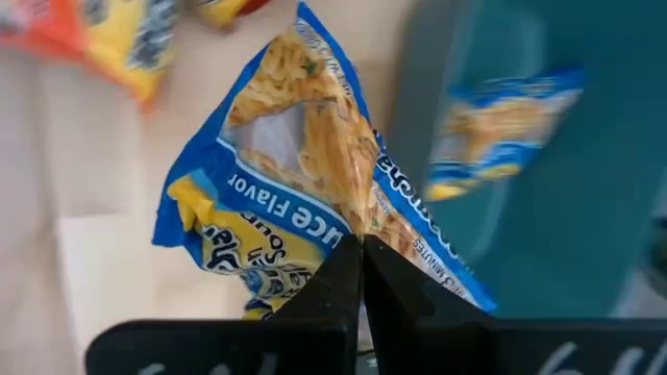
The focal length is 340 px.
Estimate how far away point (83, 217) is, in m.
0.206
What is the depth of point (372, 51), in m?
0.257
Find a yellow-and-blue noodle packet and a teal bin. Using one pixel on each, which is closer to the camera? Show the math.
Yellow-and-blue noodle packet: at (286, 180), depth ≈ 11.3 cm
Teal bin: at (545, 229), depth ≈ 30.3 cm
Compare the depths: 11.3 < 30.3
Answer: yellow-and-blue noodle packet
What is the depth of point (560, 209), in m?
0.295
